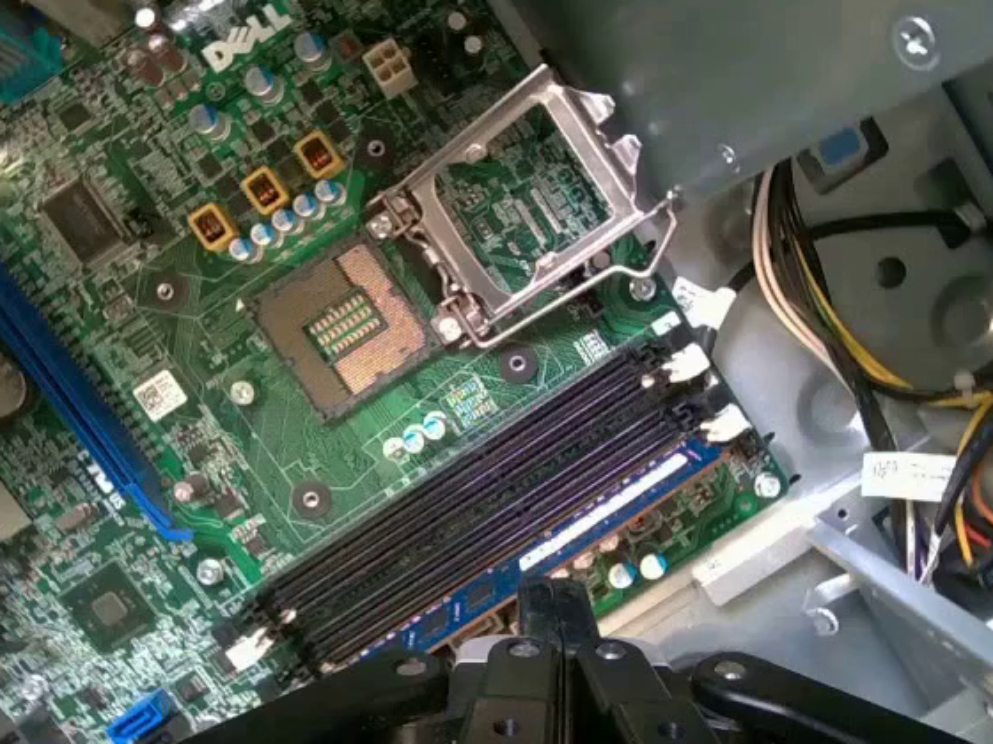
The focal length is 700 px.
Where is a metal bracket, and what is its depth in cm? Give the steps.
Pixel: (408, 211)
Edges: (443, 292), (636, 138)
Size in the image = sqrt((636 - 443)**2 + (292 - 138)**2) = 247 px
Real size ~ 6.6 cm
Distance from the camera = focal length * real size / size in the image = 700 * 6.6 / 247 = 18.7 cm
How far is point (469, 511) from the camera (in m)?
0.208
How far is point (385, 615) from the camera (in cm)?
21.1
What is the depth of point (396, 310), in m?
0.205
